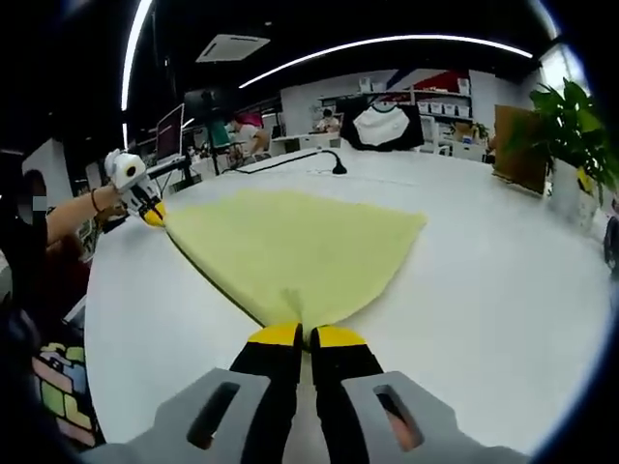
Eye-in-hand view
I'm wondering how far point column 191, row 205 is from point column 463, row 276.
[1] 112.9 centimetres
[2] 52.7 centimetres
[2]
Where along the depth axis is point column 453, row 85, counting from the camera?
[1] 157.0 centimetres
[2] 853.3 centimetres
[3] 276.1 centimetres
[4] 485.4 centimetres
[3]
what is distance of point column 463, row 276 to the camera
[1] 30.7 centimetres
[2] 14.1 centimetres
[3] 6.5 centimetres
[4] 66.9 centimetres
[2]
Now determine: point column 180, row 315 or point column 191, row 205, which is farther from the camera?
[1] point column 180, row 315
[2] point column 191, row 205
[2]
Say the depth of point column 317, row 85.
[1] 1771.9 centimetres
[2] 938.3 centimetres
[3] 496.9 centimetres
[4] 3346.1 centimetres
[3]
